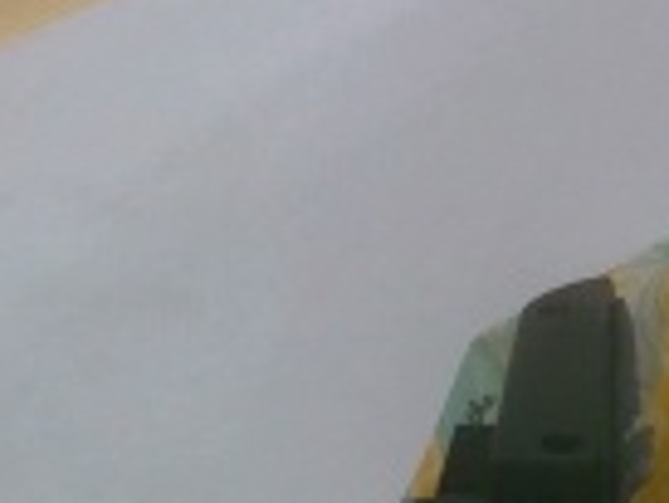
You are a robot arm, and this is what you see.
**Question:** What's the distance from my viewpoint to the surface at (446,153)? [meters] Roughly is fine. Answer in JSON.
**Answer:** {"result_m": 0.35}

**Question:** For this image, determine the depth of the surface at (212,422). [meters] Roughly is fine. Answer in JSON.
**Answer:** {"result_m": 0.32}

**Question:** Which is closest to the camera between the surface at (46,17) and the surface at (622,80)? Answer in JSON.
**Answer:** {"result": "surface at (622,80)"}

**Question:** What depth does the camera see the surface at (119,378) at? [meters] Roughly is fine. Answer in JSON.
**Answer:** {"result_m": 0.33}

**Question:** Say the depth of the surface at (207,324). [meters] Roughly is fine. Answer in JSON.
**Answer:** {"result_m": 0.34}

**Question:** camera to the surface at (422,31) distance pls
[meters] Roughly is fine. Answer in JSON.
**Answer:** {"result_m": 0.37}

